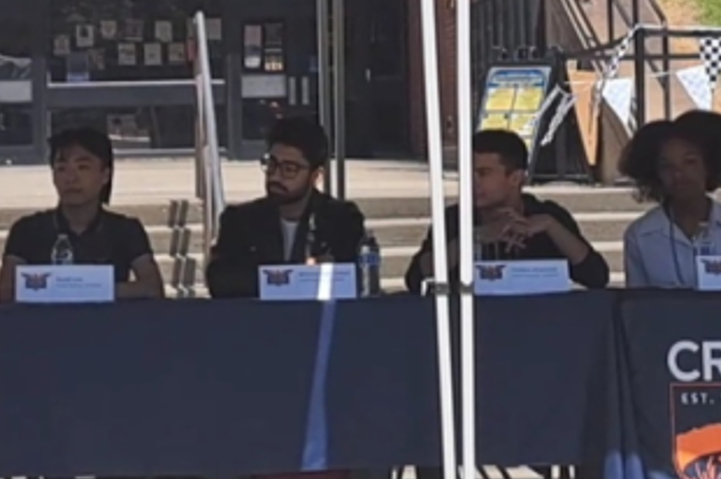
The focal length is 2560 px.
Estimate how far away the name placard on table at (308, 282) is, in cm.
913.3
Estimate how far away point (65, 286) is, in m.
9.10
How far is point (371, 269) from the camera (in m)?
9.55
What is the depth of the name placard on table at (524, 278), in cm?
922.7
